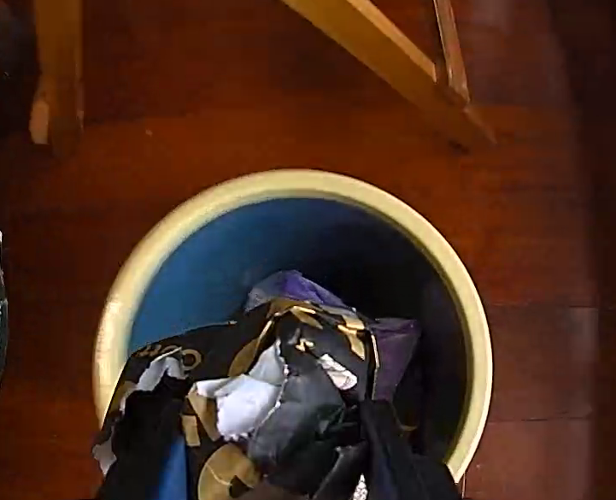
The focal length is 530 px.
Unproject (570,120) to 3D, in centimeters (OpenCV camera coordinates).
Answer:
(31.4, -15.6, 56.2)

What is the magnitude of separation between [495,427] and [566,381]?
91mm

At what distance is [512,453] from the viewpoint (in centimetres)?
48.6

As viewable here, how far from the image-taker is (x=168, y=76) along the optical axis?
25.00 inches

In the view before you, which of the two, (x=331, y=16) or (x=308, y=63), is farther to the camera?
(x=308, y=63)

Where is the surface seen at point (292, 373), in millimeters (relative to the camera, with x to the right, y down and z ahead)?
(-3, 28, 120)

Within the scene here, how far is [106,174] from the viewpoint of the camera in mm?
609

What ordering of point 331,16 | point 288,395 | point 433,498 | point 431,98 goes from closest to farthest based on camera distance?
point 433,498 → point 288,395 → point 331,16 → point 431,98

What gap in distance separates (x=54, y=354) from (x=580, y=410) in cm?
59.3

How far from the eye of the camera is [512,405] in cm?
49.7

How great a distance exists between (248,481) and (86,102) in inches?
25.32

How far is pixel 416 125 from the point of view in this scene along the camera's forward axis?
0.578 meters

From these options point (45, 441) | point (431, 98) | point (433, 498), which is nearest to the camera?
point (433, 498)

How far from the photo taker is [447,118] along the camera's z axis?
0.491 m

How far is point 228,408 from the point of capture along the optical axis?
0.117 meters

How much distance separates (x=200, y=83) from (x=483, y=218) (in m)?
0.373

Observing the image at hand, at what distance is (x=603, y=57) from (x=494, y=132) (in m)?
0.209

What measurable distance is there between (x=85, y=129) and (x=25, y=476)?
44.7 centimetres

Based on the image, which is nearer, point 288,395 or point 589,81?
point 288,395

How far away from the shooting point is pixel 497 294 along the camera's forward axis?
0.526 meters

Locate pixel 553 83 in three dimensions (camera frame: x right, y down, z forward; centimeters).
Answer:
(30.2, -20.5, 57.6)

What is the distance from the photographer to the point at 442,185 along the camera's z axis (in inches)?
22.01

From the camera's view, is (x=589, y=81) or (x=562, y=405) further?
(x=589, y=81)
